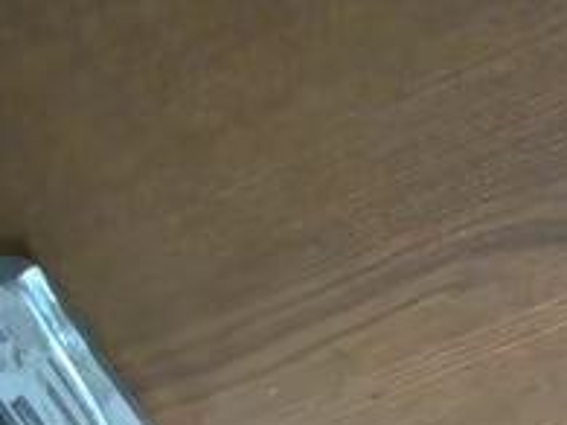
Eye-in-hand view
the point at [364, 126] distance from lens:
32.9 cm
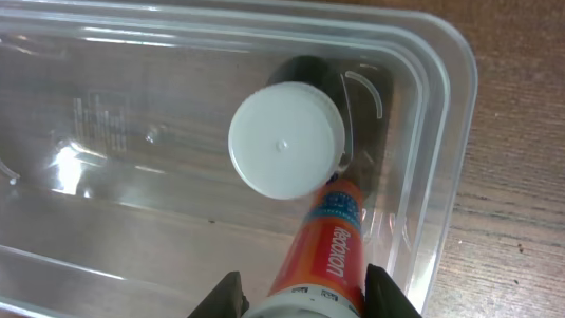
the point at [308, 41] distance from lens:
19.2 cm
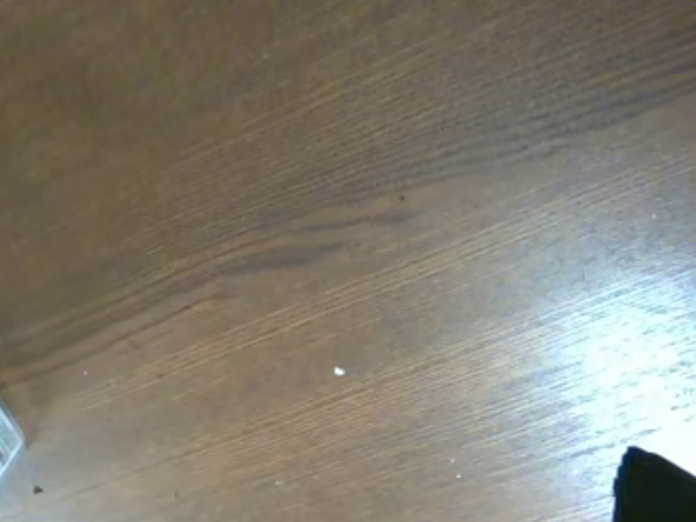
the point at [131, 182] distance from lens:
31.6 cm
